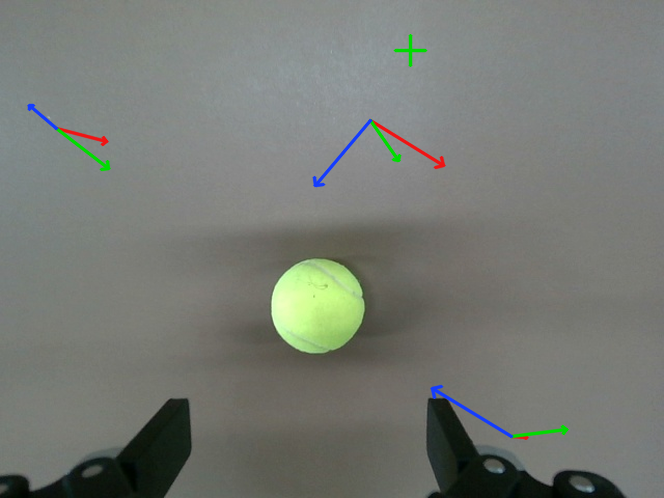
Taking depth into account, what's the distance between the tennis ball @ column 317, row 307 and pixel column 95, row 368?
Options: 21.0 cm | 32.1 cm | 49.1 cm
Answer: 21.0 cm
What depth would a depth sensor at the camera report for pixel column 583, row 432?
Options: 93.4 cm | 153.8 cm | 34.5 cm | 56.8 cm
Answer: 34.5 cm
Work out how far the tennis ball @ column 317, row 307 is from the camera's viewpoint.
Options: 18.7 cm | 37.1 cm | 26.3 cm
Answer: 26.3 cm
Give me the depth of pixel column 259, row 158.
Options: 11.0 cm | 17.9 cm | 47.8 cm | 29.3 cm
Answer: 29.3 cm
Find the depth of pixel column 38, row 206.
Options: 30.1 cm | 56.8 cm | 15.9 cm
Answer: 30.1 cm
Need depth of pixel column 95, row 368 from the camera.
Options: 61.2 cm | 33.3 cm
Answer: 33.3 cm
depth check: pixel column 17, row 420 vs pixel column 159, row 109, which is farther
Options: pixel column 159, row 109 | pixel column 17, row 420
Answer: pixel column 17, row 420
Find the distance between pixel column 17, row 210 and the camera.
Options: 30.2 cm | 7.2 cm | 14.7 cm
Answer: 30.2 cm
